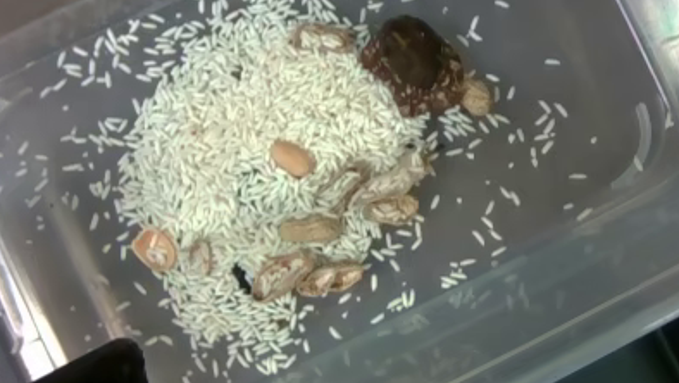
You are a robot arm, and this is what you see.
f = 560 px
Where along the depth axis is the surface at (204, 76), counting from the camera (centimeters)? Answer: About 24.2cm.
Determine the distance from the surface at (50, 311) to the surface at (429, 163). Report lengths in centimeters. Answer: About 16.7cm.
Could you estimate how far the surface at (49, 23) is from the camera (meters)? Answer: About 0.241m.
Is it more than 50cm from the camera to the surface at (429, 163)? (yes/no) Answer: No.
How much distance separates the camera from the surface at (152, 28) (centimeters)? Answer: About 24.4cm.
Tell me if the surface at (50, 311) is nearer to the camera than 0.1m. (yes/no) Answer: No.
